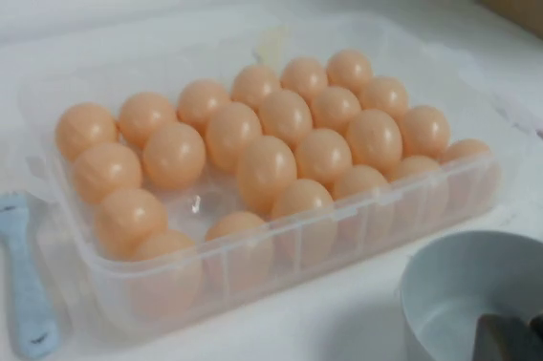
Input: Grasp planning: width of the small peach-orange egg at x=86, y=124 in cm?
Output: 4.5
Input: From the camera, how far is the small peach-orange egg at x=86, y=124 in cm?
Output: 42.2
